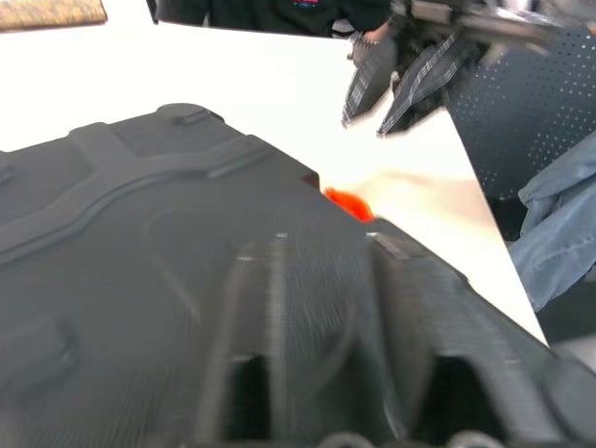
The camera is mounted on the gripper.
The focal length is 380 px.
Out of the surface at column 320, row 306 and the surface at column 561, row 142, the one further from the camera is the surface at column 561, row 142.
Seen from the camera, the surface at column 514, row 114 lies at a depth of 1.03 metres.
The distance from the camera to the surface at column 61, row 355 is 0.08 metres.
The surface at column 172, row 394 appears at a camera distance of 0.08 metres.
